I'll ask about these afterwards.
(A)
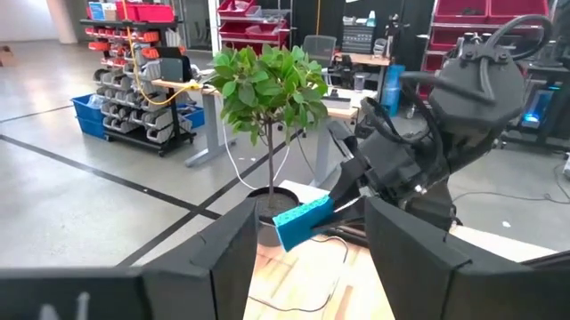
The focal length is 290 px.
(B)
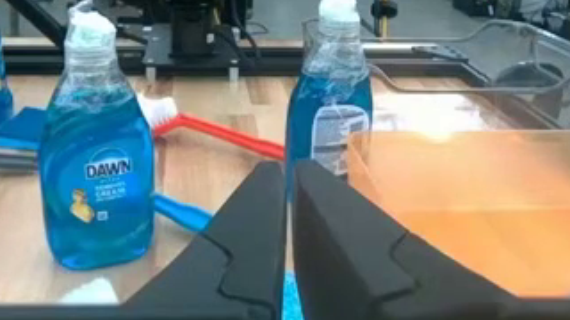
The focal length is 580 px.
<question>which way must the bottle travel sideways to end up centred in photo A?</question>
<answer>left</answer>
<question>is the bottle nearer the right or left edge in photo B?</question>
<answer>left</answer>
